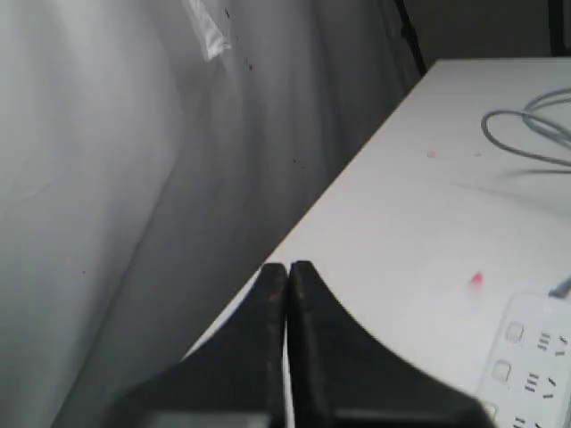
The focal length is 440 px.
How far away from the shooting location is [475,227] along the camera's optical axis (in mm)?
560

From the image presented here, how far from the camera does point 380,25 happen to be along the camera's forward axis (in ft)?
3.896

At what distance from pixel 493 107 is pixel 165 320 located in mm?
678

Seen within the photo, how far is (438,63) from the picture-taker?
34.97 inches

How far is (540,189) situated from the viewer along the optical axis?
56.0cm

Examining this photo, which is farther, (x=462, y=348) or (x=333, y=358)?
(x=462, y=348)

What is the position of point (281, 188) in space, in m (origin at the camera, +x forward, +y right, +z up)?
(0.981, -0.005, 0.013)

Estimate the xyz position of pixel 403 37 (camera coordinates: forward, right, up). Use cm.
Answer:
(126.1, 34.2, 44.6)

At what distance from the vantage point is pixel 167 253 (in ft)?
2.598

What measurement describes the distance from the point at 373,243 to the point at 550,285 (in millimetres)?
214

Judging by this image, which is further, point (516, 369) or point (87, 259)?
point (87, 259)

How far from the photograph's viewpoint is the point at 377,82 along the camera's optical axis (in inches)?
47.56

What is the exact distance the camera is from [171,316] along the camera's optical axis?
2.682ft

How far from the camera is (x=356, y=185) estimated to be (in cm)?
71.8

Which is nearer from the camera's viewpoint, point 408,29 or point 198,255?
point 198,255

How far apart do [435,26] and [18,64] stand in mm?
1038

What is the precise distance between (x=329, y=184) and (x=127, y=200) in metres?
0.534

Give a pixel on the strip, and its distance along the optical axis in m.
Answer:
(525, 366), 0.397 m
